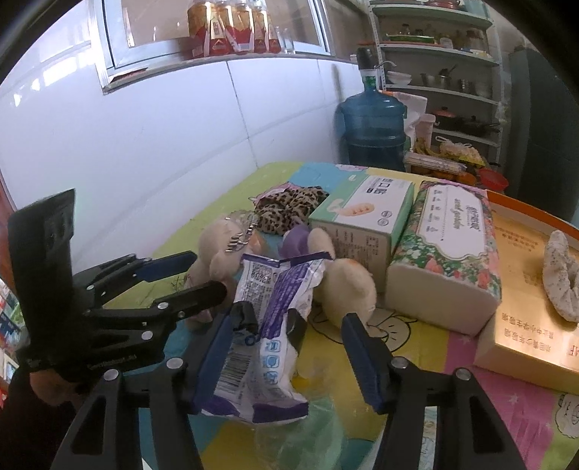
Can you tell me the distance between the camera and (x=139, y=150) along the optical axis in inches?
11.04

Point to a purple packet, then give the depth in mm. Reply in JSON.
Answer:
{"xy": [268, 332], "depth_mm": 110}

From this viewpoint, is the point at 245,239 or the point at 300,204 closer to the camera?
the point at 245,239

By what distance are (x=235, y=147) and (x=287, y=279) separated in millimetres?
395

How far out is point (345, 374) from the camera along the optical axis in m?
0.13

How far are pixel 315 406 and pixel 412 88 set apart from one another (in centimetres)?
206.6

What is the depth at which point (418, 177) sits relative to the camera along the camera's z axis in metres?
0.34

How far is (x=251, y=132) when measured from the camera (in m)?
0.48

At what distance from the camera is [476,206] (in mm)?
157

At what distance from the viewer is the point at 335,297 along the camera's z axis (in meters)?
0.14

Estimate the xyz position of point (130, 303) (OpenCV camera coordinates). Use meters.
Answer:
(-0.204, 0.083, 0.234)

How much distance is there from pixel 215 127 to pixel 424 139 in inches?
48.50

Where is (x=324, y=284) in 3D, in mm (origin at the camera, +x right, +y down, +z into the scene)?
(23, 32, 145)

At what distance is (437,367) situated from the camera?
0.12 meters

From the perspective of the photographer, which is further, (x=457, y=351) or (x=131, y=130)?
(x=131, y=130)

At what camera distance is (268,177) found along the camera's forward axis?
0.43 meters

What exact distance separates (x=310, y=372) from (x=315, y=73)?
84.6cm

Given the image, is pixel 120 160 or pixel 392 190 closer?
pixel 392 190
